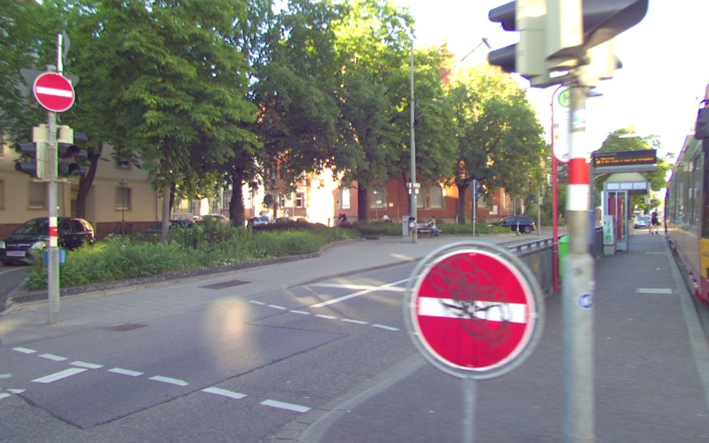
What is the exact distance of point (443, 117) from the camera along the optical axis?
33.3 m

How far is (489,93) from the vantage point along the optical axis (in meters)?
36.9

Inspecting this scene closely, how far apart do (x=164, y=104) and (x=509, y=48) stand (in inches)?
524

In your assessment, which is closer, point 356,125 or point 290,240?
point 290,240

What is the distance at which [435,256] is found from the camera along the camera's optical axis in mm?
17556

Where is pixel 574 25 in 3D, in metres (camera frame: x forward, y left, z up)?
(2.66, -1.09, 0.95)

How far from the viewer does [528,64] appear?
297cm

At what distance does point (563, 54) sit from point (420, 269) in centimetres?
1086

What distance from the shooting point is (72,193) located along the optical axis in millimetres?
34201

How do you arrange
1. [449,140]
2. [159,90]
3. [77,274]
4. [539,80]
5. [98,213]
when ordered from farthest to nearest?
[98,213]
[449,140]
[159,90]
[77,274]
[539,80]

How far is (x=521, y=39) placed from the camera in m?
3.13

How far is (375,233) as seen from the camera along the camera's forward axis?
93.3 ft

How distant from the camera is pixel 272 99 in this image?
66.4 feet

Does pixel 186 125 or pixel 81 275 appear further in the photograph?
pixel 186 125

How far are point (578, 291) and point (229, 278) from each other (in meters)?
7.14

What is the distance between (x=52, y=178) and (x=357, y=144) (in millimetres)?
21246

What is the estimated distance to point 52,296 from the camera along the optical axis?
9.41 metres

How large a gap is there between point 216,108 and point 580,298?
1049cm

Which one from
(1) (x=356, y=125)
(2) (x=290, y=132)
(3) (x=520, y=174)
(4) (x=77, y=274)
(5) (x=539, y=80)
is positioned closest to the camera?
(5) (x=539, y=80)

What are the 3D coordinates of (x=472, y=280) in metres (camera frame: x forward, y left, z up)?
(11.29, -2.47, -1.21)

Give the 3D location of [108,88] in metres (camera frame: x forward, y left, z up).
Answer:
(15.67, 7.57, 3.98)

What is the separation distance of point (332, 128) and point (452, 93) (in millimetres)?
11744

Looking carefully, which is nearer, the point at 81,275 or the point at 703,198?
the point at 703,198
